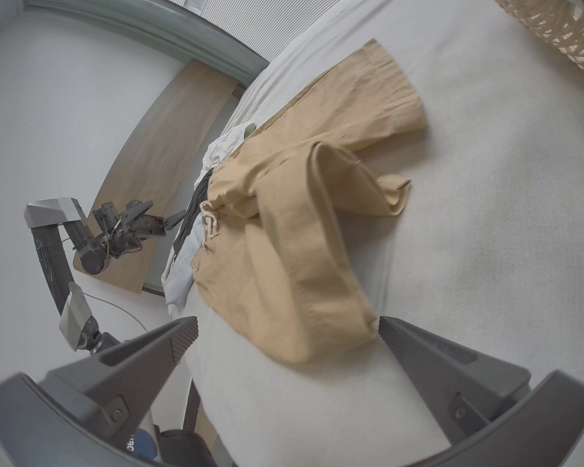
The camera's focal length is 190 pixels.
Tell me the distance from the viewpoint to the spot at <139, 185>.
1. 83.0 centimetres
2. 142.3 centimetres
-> 1.
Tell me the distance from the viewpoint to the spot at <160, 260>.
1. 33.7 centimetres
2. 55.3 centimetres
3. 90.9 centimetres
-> 3.
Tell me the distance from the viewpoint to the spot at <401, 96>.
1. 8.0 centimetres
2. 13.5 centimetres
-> 2.
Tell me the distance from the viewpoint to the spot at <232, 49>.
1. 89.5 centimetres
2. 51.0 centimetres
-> 1.
